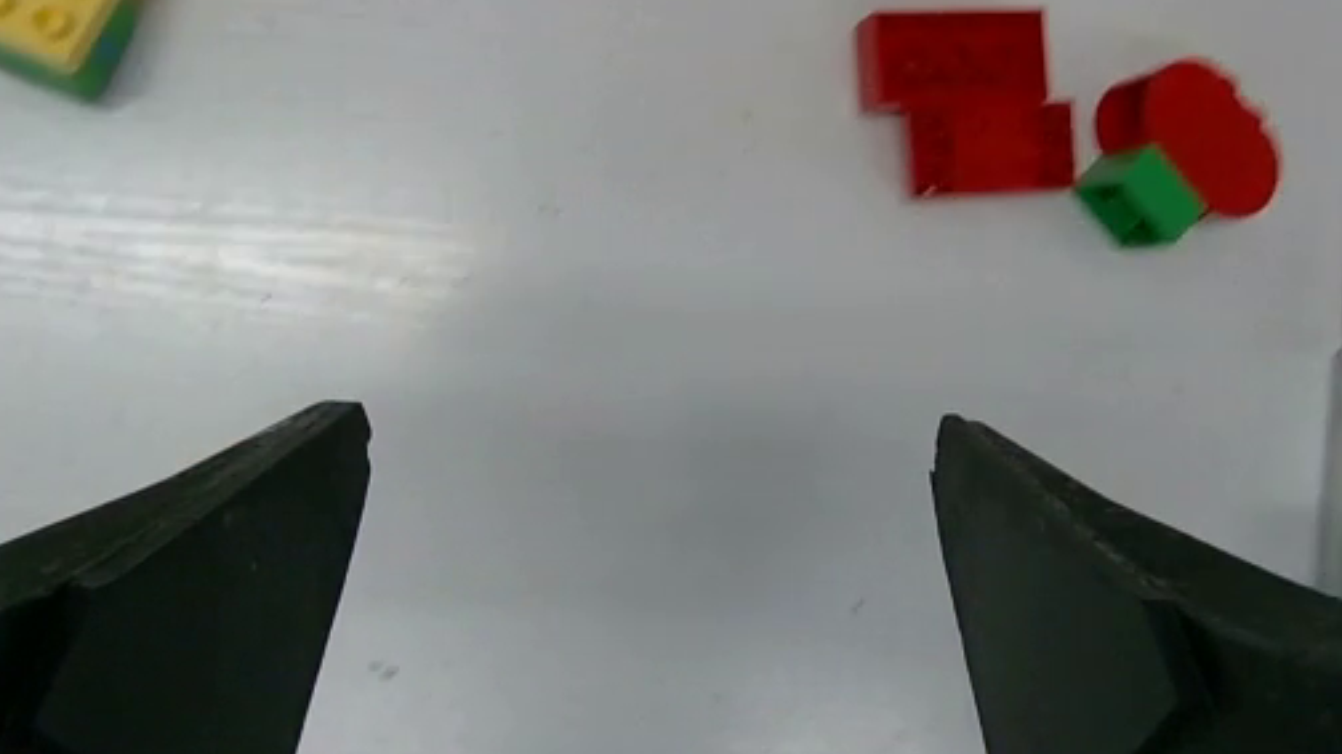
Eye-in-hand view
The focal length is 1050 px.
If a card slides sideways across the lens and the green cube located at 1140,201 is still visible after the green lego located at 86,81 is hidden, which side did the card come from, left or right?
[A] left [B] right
[A] left
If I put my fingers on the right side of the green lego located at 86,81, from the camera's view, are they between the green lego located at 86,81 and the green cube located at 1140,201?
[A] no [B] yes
[B] yes
